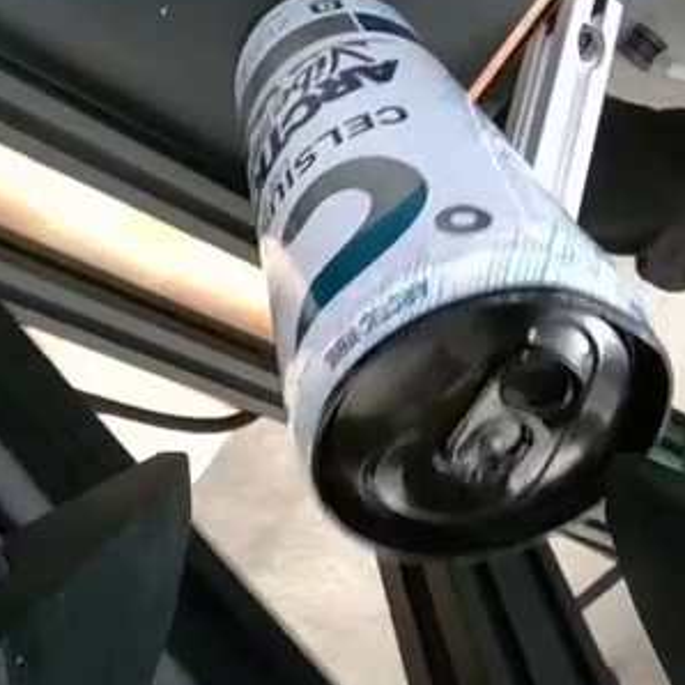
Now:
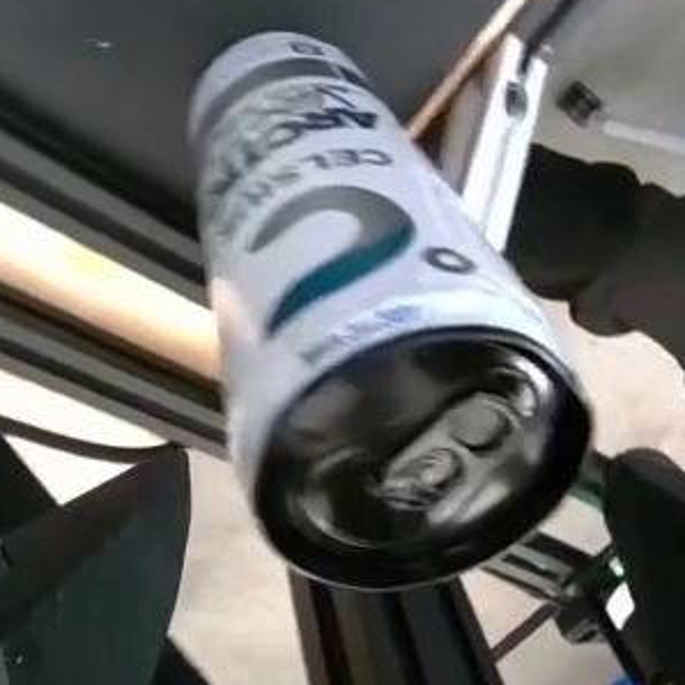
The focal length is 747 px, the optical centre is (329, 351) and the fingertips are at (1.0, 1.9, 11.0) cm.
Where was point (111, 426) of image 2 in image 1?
[188, 397]
